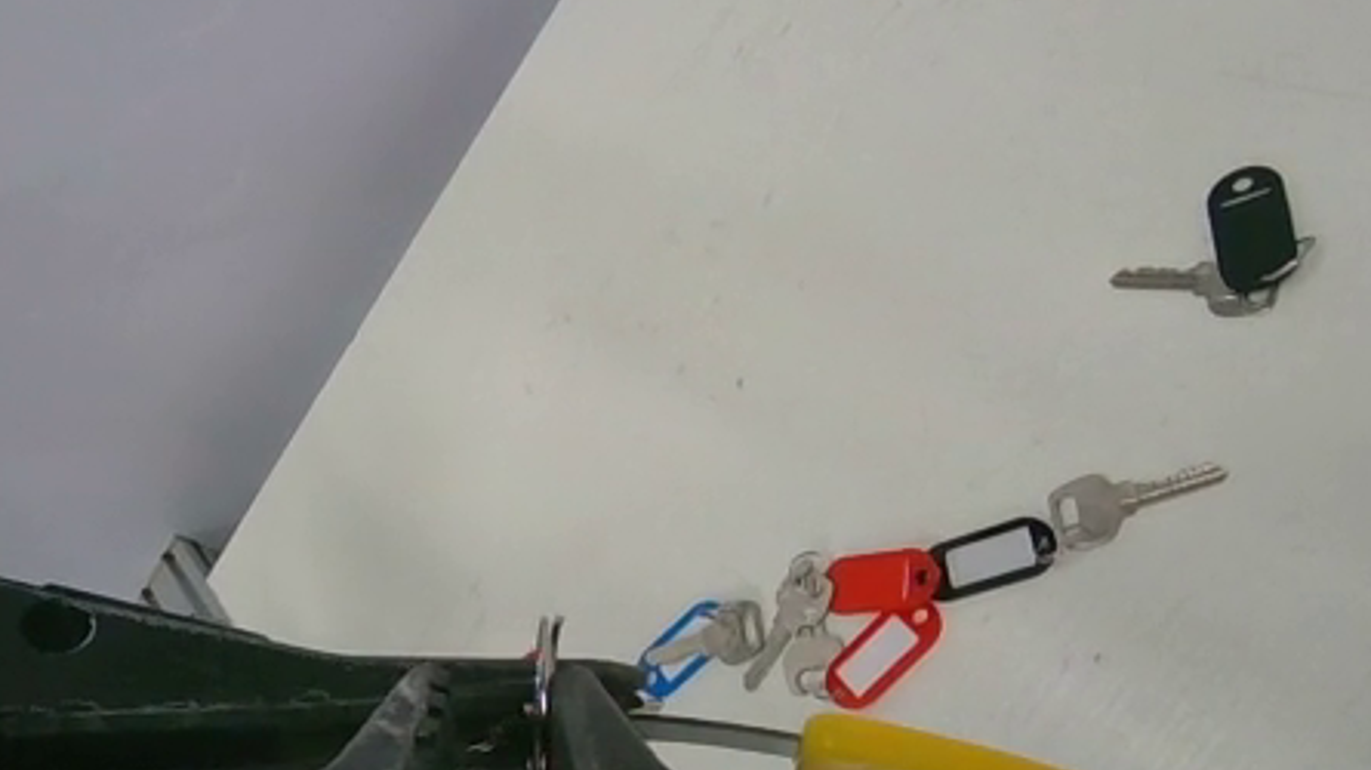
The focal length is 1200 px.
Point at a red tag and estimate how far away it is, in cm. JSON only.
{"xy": [895, 642], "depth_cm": 42.3}
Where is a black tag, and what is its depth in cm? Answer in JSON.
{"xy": [1258, 251], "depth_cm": 37.7}
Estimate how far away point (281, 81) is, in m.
0.71
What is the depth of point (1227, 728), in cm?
34.5
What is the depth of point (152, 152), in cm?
68.9
